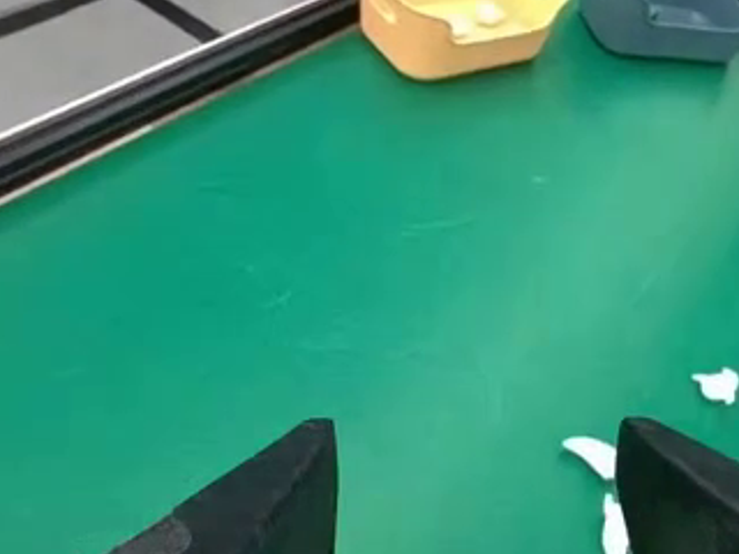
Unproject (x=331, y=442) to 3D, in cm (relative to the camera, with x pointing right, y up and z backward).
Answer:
(-0.5, -2.3, -10.5)

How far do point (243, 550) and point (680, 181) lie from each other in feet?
1.804

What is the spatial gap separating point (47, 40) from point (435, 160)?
1.707 metres

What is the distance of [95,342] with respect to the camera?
37.5cm

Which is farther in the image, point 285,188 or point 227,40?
point 227,40

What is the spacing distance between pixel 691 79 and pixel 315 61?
1.095 ft

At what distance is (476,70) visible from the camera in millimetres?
597

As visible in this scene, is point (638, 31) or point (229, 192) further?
point (638, 31)

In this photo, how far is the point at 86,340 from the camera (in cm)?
37.5

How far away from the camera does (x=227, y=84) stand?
531 mm

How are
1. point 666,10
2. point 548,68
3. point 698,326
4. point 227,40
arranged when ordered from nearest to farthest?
point 698,326 < point 227,40 < point 548,68 < point 666,10

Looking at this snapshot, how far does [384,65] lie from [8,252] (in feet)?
1.002

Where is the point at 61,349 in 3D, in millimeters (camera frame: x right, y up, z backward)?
(-149, -36, -369)

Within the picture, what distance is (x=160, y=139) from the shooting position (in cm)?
48.1

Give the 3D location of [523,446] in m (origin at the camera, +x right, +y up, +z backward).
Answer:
(0.079, -0.087, -0.374)

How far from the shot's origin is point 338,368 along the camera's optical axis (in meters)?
0.388

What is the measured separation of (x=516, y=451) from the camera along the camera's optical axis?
0.371m

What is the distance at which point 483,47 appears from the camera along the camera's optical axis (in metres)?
0.566

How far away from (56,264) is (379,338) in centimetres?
17.5

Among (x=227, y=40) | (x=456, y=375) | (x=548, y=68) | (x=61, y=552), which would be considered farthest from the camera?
(x=548, y=68)

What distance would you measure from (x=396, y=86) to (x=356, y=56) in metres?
0.043

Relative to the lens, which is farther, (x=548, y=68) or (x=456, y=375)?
(x=548, y=68)

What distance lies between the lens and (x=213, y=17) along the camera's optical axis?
2132mm
